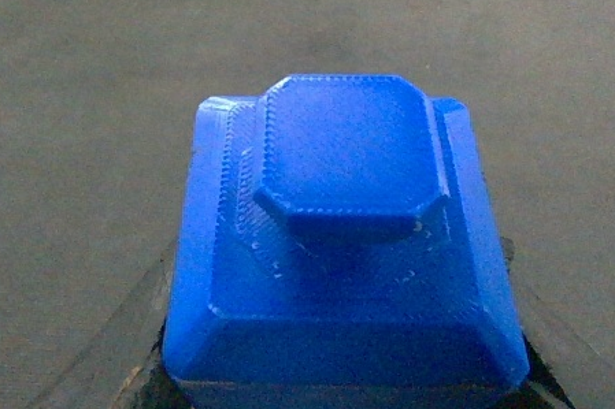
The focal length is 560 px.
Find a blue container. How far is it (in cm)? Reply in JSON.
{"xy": [341, 305], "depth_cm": 6.3}
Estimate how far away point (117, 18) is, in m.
0.786
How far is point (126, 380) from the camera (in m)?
0.063
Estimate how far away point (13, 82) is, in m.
0.623
